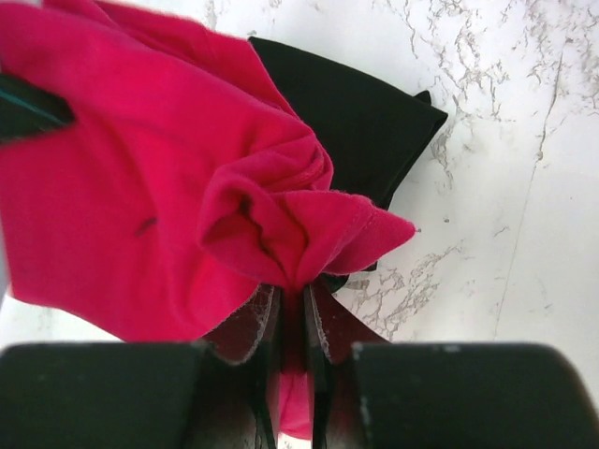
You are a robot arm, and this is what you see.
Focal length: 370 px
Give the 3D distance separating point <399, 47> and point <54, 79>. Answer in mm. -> 285mm.
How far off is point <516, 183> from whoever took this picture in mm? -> 282mm.
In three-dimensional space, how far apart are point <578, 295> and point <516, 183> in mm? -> 91mm.
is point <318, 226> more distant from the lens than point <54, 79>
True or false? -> False.
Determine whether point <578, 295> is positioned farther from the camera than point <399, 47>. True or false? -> False.
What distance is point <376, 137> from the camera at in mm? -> 297mm.
